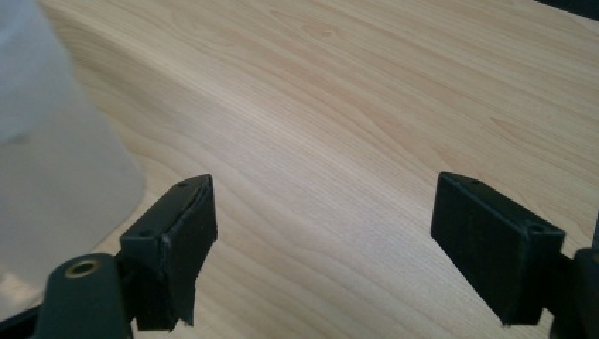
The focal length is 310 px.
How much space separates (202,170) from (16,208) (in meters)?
0.110

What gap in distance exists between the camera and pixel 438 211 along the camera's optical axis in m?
0.095

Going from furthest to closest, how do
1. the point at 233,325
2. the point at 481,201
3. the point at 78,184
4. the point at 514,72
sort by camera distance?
the point at 514,72
the point at 78,184
the point at 233,325
the point at 481,201

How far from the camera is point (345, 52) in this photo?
26.8 cm

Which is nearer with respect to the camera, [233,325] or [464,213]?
[464,213]

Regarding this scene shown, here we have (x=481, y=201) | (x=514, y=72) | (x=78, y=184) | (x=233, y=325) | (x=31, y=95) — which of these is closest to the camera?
(x=481, y=201)

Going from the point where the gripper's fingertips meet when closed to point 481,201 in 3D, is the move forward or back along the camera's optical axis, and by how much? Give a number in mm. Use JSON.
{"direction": "back", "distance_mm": 35}

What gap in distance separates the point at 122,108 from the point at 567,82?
35.9 cm

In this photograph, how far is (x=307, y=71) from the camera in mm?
254

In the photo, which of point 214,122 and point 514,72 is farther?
point 514,72

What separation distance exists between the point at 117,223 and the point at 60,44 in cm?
18.9

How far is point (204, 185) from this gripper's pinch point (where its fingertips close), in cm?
4.3

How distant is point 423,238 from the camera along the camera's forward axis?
0.596 ft

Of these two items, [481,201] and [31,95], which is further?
[31,95]

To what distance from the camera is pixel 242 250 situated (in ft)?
0.573

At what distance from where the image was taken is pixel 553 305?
6.6 cm

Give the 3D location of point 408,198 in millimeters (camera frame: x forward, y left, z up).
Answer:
(195, -70, -19)

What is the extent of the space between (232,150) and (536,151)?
215mm

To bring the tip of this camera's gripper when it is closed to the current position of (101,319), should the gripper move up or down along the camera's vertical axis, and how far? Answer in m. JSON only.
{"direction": "down", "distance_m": 0.018}

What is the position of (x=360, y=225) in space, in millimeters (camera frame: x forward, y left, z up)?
(185, -37, -34)

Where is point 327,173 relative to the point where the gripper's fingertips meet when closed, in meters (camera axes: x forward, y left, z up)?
(0.091, -0.010, 0.004)

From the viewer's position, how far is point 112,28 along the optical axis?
0.901ft

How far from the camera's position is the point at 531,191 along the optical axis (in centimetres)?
20.1

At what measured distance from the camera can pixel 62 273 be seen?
0.060 m

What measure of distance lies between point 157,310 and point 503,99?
0.909 ft

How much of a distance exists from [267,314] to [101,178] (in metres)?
0.136

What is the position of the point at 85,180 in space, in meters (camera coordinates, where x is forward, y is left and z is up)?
(0.194, 0.136, -0.007)
